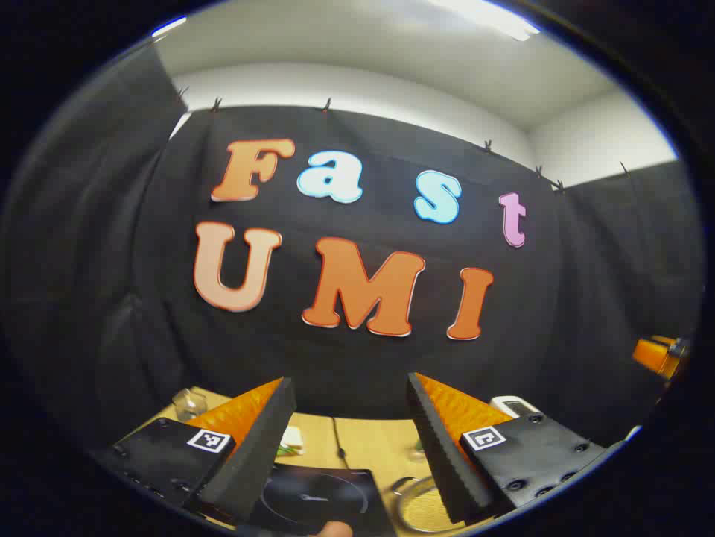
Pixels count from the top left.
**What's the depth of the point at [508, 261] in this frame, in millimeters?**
764 millimeters

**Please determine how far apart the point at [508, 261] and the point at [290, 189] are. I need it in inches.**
32.3 inches

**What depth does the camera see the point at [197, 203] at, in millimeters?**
653 millimeters

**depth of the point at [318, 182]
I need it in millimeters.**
729 millimeters

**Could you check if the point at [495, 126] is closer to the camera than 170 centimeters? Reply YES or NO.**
YES

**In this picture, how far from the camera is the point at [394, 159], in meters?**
0.777 meters

